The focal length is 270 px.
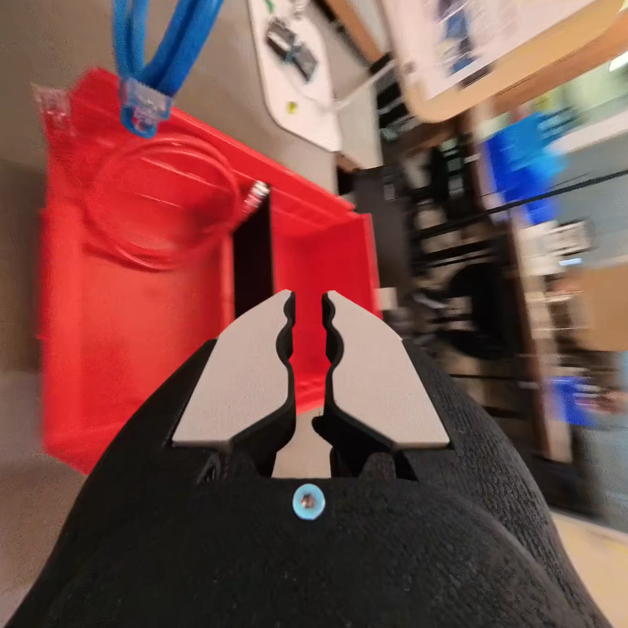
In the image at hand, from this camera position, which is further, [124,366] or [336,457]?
[336,457]

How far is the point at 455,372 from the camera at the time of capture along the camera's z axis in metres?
3.009

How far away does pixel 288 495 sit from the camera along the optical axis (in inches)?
2.01

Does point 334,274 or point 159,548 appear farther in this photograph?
point 334,274

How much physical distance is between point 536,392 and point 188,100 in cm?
166.7

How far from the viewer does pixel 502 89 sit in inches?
13.80

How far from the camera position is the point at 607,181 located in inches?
107.13

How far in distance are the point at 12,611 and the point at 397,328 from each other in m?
0.487

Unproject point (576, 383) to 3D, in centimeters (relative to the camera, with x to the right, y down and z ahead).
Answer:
(136.4, 36.4, 145.1)

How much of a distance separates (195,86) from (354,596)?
422 mm

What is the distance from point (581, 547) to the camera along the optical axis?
2795 millimetres

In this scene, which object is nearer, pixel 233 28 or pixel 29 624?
pixel 29 624

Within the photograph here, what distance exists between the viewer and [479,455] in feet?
0.203

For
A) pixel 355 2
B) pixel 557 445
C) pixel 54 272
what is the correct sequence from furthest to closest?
pixel 557 445, pixel 355 2, pixel 54 272

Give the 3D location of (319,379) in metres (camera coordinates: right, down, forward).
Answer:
(0.006, 0.079, 0.329)

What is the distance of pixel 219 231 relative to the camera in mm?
277

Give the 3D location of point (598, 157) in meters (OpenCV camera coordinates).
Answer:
(2.844, -1.567, 2.774)

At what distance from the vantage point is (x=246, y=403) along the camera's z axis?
7.3 cm

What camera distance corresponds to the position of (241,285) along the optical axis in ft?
0.946

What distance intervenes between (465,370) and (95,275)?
12.003ft

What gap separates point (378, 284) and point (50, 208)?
47.7 centimetres

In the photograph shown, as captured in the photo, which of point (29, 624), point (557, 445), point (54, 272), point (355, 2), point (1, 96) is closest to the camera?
point (29, 624)

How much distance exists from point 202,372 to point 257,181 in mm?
220
